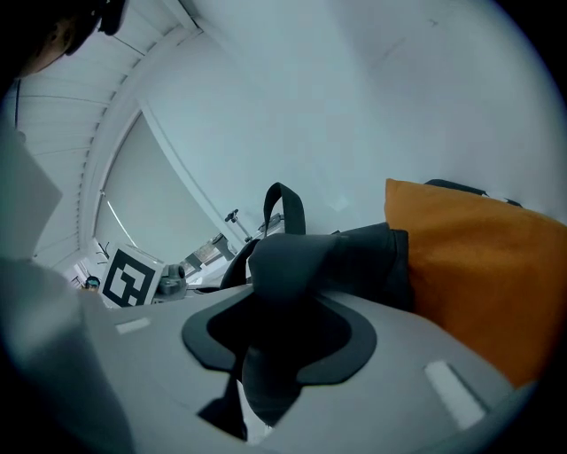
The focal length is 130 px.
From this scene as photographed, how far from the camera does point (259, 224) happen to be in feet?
4.164

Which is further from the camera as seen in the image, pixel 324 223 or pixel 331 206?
pixel 324 223

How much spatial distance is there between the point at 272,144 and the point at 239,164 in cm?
32.0

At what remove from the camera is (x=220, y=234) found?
57.17 inches

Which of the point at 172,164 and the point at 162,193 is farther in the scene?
the point at 162,193

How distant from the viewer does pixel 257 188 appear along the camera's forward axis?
44.88 inches

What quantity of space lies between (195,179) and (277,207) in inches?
32.69

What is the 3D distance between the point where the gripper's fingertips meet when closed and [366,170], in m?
0.927

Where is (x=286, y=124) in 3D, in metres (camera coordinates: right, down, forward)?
(0.029, -0.800, 0.931)

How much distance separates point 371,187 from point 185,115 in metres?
1.668

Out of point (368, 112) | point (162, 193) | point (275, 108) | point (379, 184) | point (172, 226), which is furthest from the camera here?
point (172, 226)

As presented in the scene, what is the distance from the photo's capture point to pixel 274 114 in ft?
2.949

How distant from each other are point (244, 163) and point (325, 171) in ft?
2.223

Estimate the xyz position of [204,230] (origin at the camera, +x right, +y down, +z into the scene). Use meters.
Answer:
(-0.944, 0.069, 1.473)

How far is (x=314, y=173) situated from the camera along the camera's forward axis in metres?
1.082

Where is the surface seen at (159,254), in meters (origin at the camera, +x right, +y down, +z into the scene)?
(-1.964, 0.485, 1.651)

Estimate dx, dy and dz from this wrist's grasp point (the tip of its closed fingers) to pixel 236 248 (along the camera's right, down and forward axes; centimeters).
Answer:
(-48.4, 20.7, 127.0)

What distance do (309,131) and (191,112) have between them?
1.072 m

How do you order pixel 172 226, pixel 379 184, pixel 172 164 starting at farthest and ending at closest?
pixel 172 226
pixel 172 164
pixel 379 184

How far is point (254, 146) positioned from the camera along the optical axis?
1004 millimetres

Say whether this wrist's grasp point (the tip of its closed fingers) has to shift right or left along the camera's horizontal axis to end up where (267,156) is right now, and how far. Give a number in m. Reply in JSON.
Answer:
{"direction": "left", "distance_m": 0.124}

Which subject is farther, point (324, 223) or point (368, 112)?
point (324, 223)

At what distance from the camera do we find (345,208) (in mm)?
986

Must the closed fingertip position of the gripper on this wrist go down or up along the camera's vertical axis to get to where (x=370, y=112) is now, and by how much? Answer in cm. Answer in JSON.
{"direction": "up", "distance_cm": 72.8}

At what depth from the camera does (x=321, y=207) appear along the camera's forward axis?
1.207 m

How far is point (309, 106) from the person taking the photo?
69.9 cm

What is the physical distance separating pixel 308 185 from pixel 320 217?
0.324 m
